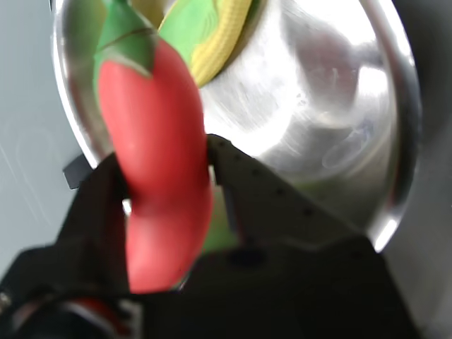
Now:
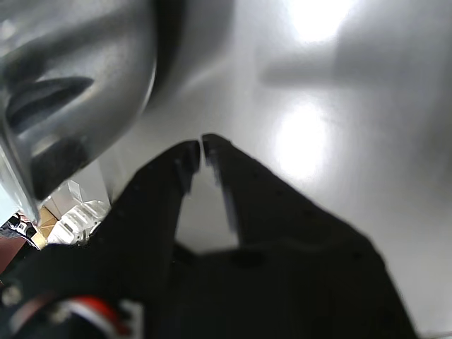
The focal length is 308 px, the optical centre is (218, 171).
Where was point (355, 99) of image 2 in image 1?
out of view
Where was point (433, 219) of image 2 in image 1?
out of view
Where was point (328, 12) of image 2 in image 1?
out of view
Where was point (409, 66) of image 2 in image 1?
out of view
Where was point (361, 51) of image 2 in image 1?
out of view
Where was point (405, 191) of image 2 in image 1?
out of view
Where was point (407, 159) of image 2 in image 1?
out of view
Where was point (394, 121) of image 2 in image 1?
out of view
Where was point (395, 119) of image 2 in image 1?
out of view
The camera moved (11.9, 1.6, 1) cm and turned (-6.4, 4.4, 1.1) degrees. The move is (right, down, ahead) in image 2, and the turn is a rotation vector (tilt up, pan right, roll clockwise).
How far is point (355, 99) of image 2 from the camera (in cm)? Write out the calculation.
In image 1: out of view, so can't triangulate
Depth ≈ 11.0 cm
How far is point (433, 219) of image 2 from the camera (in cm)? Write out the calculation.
In image 1: out of view, so can't triangulate
Depth ≈ 11.4 cm
